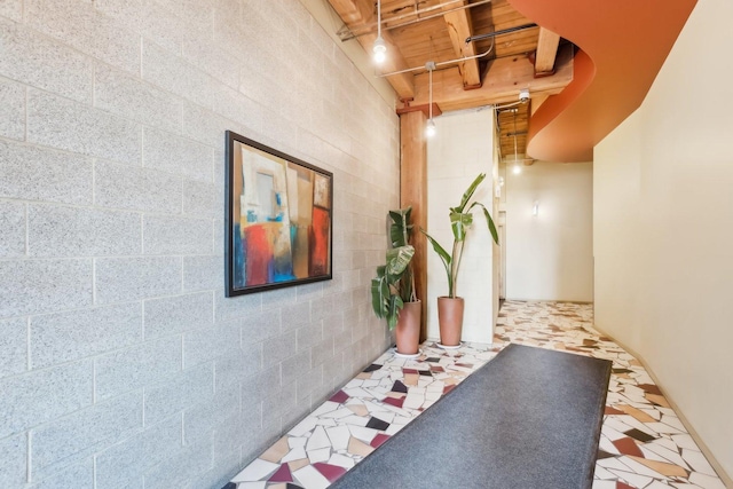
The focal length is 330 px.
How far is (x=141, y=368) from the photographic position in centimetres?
134

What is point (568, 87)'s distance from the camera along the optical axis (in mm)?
3697

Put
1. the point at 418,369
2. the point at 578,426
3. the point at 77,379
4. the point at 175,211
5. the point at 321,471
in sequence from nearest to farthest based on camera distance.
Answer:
1. the point at 77,379
2. the point at 175,211
3. the point at 321,471
4. the point at 578,426
5. the point at 418,369

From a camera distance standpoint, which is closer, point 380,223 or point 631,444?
point 631,444

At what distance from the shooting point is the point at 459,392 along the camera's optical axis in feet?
9.45

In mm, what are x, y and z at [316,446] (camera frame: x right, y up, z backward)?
(-314, -1270, -2090)

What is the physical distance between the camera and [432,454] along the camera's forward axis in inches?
79.7

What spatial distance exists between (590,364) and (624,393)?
26.7 inches

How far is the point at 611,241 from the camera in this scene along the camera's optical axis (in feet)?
14.8

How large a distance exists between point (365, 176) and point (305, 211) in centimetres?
123

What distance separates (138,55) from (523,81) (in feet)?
12.6

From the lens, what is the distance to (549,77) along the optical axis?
375cm

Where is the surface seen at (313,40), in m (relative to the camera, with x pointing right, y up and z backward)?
(-0.41, 1.57, -2.55)

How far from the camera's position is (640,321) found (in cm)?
363

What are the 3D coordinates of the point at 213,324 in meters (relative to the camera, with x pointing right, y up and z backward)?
(-0.77, -0.41, -1.68)

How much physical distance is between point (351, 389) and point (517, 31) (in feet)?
12.2

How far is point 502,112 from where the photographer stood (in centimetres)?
528

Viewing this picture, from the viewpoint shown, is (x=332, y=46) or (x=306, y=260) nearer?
(x=306, y=260)

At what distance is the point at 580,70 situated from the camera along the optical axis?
3434 millimetres

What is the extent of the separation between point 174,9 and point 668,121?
3669 millimetres

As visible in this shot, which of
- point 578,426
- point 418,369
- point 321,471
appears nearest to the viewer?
point 321,471

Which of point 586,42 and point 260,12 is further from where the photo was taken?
point 586,42

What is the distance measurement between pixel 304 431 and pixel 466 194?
10.2 ft
